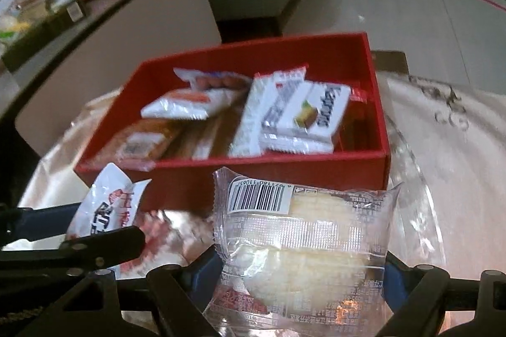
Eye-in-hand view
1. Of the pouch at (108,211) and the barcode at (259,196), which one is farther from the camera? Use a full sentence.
Of the barcode at (259,196) and the pouch at (108,211), the one with the larger depth is the pouch.
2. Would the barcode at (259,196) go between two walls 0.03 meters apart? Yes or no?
yes
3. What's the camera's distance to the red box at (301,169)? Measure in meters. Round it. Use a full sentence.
The z-distance from the camera to the red box at (301,169) is 0.22 meters.
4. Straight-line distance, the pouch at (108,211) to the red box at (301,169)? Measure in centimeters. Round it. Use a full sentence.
A straight line from the pouch at (108,211) to the red box at (301,169) would be 13 centimeters long.
